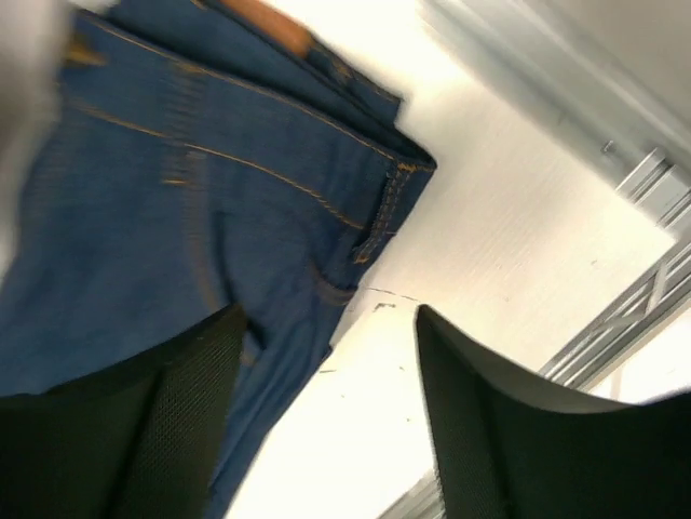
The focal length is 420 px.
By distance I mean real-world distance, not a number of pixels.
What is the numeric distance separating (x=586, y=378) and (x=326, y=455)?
0.698 ft

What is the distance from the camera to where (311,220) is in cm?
26.0

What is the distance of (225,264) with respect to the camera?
10.76 inches

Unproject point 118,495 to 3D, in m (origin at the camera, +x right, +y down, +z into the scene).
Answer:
(-0.038, 0.038, 0.070)

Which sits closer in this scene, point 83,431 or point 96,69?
point 83,431

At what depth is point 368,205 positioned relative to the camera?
256 millimetres

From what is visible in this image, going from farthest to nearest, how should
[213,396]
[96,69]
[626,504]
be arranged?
[96,69] > [213,396] > [626,504]

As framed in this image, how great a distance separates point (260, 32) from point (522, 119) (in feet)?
0.490

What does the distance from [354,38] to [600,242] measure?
7.69 inches

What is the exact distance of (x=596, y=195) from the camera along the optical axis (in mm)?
254

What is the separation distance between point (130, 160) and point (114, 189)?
0.022 m

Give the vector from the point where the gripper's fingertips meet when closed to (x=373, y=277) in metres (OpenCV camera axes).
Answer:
(0.024, -0.009, 0.131)

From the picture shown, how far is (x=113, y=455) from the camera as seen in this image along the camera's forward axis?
0.067 m

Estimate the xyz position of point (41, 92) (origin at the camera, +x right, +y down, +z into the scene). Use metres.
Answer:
(-0.168, -0.096, 0.231)

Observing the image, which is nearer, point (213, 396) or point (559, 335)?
point (213, 396)

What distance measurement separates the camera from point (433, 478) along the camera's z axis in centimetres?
36.1

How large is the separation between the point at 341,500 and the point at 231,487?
0.320 ft

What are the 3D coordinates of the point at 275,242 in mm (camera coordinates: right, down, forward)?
(-44, -15, 266)

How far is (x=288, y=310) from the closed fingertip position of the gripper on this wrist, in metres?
0.139

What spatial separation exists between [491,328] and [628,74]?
17.1cm

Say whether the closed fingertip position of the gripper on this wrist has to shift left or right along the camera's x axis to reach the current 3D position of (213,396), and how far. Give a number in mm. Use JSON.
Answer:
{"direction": "left", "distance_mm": 30}

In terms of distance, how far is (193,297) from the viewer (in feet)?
0.933

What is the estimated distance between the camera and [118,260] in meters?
0.272

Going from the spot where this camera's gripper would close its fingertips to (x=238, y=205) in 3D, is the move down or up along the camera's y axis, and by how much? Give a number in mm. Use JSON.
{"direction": "up", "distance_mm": 53}

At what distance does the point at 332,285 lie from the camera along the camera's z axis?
0.277 metres

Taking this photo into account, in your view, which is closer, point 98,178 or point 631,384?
point 98,178

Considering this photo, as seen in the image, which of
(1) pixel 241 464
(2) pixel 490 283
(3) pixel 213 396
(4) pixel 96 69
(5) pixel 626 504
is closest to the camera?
(5) pixel 626 504
